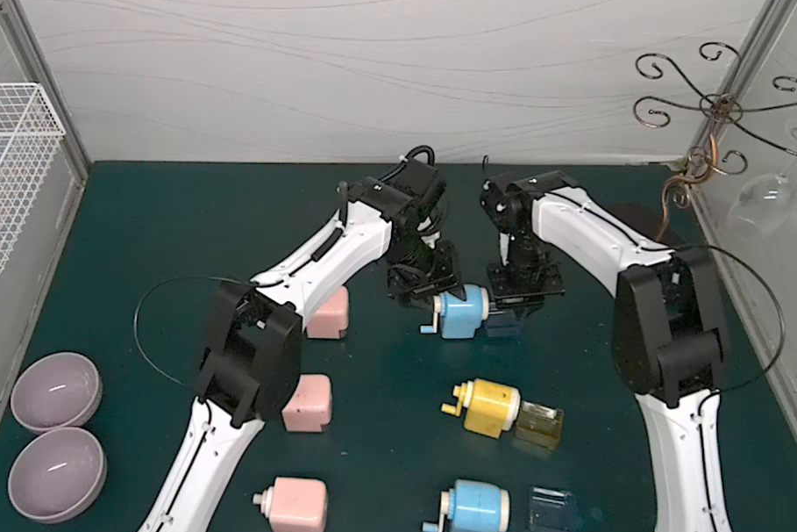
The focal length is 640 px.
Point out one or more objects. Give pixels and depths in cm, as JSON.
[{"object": "yellow tray", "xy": [539, 427], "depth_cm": 90.7}, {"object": "pink sharpener front row", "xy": [296, 507], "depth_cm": 77.2}, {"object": "yellow sharpener", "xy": [489, 407], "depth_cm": 85.1}, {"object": "blue tray front row", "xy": [552, 512], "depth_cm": 83.7}, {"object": "clear glass cup", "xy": [764, 204], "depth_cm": 88.6}, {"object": "black metal hook stand", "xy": [724, 112], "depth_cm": 86.4}]
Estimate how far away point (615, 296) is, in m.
0.614
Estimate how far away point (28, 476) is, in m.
0.828
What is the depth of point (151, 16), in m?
1.017
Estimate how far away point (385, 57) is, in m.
1.096
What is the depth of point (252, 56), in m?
1.092
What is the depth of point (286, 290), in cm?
62.8
